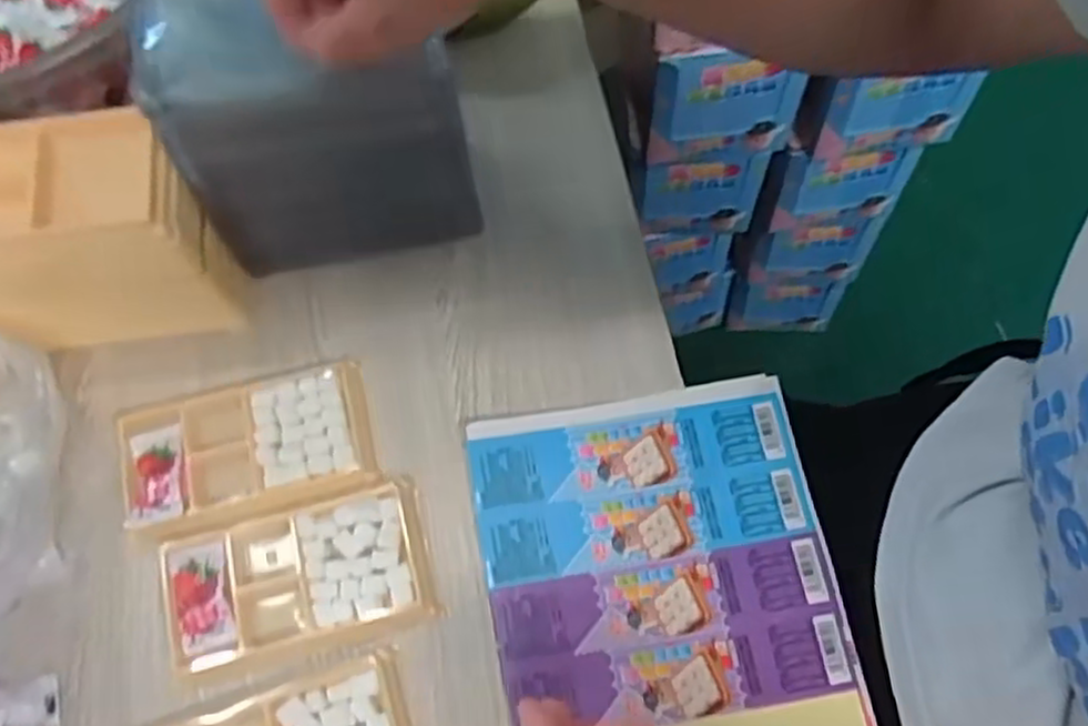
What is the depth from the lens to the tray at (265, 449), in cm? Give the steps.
Opposite edges: (122, 478), (370, 421)
Real size across the line of sight ≈ 13.8 cm
Size in the image = √((370 - 122)² + (478 - 421)²) = 254 px
Focal length ≈ 810 px
Distance = focal length · real size / size in the image = 810 · 13.8 / 254 = 44.0 cm
